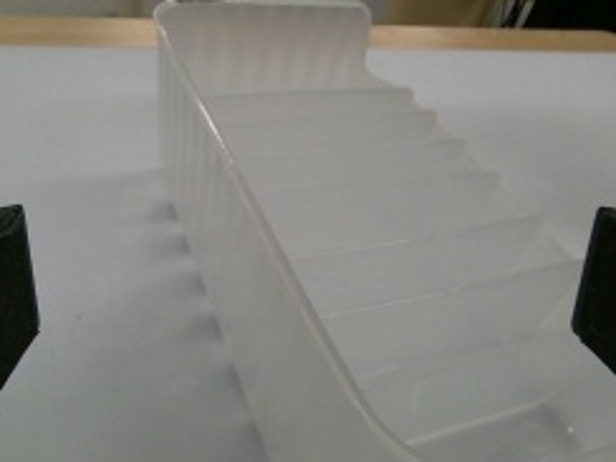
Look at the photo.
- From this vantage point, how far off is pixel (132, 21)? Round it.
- Seen from the camera, pixel (132, 21) lies at a depth of 46 cm.
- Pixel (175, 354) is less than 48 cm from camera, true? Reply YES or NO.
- YES
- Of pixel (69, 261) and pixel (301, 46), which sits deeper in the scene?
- Of pixel (69, 261) and pixel (301, 46), the one with the larger depth is pixel (301, 46).
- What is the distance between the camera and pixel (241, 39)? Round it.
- In this image, the depth of pixel (241, 39) is roughly 27 cm.
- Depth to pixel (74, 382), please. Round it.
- The camera sees pixel (74, 382) at a depth of 19 cm.
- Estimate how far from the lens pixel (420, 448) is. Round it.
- The camera is separated from pixel (420, 448) by 22 cm.
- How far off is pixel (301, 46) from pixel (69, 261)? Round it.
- A straight line from pixel (69, 261) to pixel (301, 46) would be 16 cm long.
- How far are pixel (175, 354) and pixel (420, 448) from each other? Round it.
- The real-world distance between pixel (175, 354) and pixel (420, 448) is approximately 10 cm.
